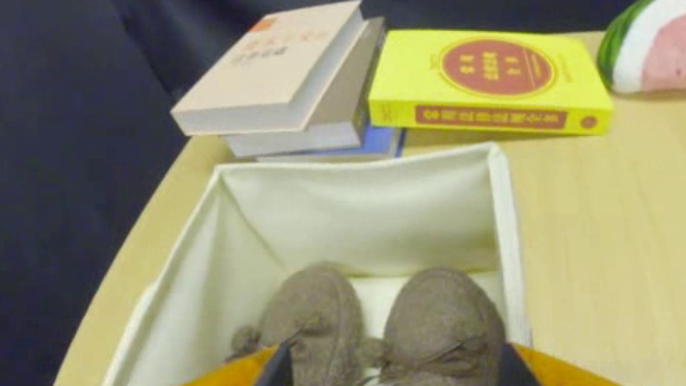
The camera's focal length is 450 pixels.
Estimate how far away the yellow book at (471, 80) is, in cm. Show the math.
Physical size ≈ 26.3 cm
Endpoints: (375, 76), (604, 86)
Size in the image = √((604 - 375)² + (86 - 76)²) = 229 px
Distance = focal length × physical size / size in the image = 450 × 26.3 / 229 = 51.7 cm
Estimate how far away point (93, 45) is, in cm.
73.9
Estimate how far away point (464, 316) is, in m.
0.270
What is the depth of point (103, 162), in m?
0.781
